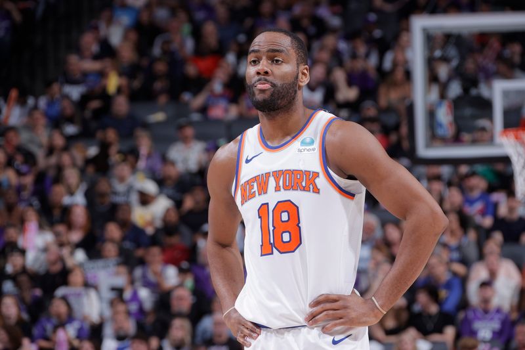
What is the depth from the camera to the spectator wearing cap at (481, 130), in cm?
1707.8
